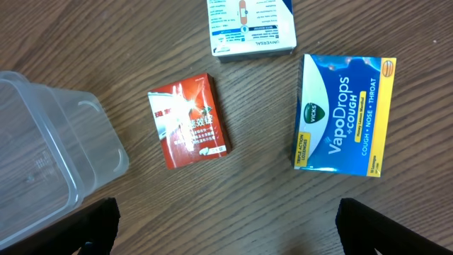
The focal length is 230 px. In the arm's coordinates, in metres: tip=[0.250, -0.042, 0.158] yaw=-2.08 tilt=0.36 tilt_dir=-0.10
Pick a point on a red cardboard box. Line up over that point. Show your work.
Red cardboard box: at (186, 112)
Where the gripper would land: (247, 142)
Offset right in the picture ≈ -0.061 m
Offset up in the picture ≈ 0.035 m
Picture right, in the arm's axes = (cos(yaw), sin(yaw)) = (cos(-2.08), sin(-2.08)) = (-0.487, -0.873)
Picture up, in the arm's axes = (-sin(yaw), cos(yaw)) = (0.873, -0.487)
Move = offset right · picture right + offset up · picture up = -0.061 · (-0.487, -0.873) + 0.035 · (0.873, -0.487) = (0.060, 0.036) m
Goal = tip + move = (0.250, -0.042) + (0.060, 0.036) = (0.310, -0.006) m
Distance to move = √(0.060² + 0.036²) = 0.070 m
Lined up before moving (within 0.02 m)? 0.070 ≥ 0.02, so no
